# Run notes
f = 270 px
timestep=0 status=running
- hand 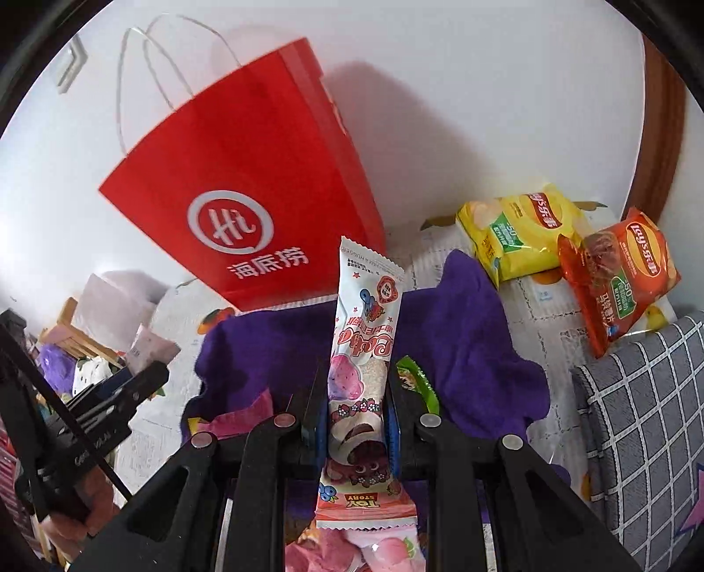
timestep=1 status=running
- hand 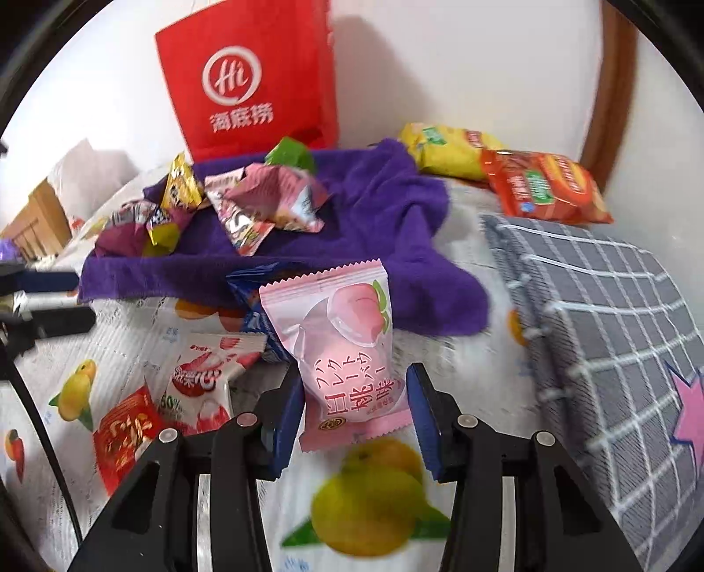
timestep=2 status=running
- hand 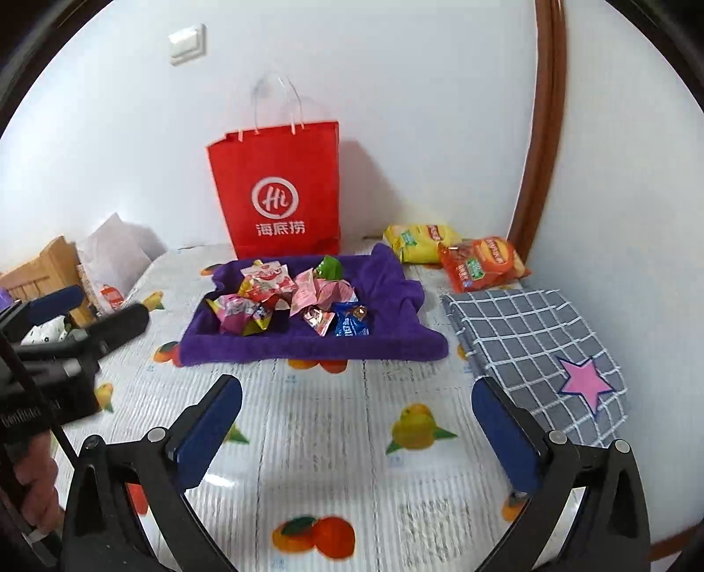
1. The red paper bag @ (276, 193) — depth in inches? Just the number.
17.3
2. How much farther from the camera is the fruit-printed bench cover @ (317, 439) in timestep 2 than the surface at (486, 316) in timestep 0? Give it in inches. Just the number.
2.1
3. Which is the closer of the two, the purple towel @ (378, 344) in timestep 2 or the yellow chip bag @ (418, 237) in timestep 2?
purple towel
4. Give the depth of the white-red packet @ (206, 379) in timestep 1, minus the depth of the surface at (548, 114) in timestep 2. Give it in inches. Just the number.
-10.9
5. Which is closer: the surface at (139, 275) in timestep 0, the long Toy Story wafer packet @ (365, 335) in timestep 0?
long Toy Story wafer packet @ (365, 335) in timestep 0
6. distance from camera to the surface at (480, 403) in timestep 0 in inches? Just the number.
7.7
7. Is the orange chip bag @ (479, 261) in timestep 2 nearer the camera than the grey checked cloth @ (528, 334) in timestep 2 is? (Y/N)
N
